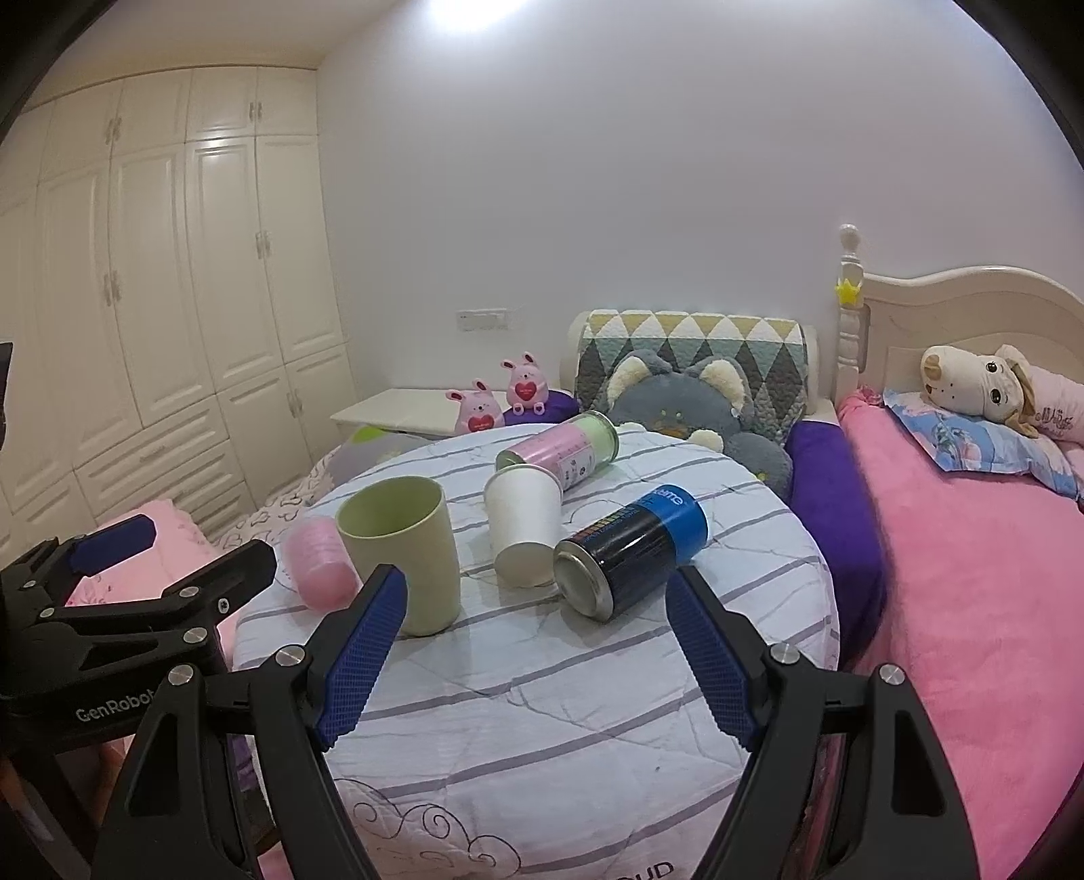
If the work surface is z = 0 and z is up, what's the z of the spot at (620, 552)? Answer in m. 0.053 metres.
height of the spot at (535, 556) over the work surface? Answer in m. 0.030 metres.
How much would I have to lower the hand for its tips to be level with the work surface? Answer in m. 0.135 metres.
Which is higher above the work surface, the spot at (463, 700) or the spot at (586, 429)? The spot at (586, 429).
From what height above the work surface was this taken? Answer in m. 0.224 metres.
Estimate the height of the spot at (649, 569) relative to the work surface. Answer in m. 0.035 metres.
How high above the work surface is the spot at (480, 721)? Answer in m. 0.000 metres.
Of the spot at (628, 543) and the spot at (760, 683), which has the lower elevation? The spot at (628, 543).
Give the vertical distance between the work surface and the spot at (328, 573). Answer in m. 0.037 metres.
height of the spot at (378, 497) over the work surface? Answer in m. 0.088 metres.
